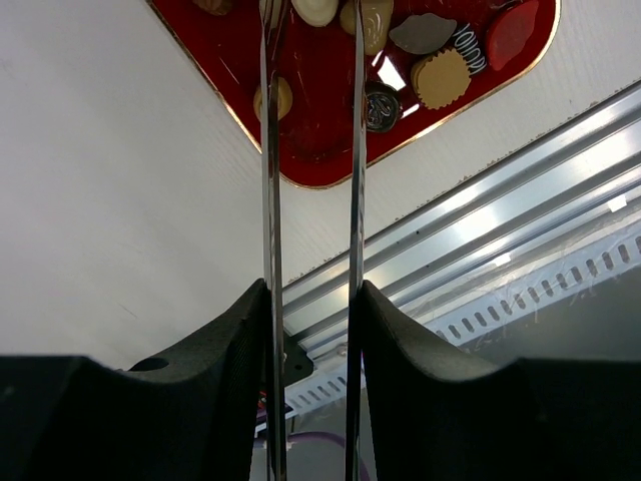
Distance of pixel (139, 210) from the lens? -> approximately 273 mm
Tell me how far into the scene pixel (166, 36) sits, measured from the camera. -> approximately 215 mm
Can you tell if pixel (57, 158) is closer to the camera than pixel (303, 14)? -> nope
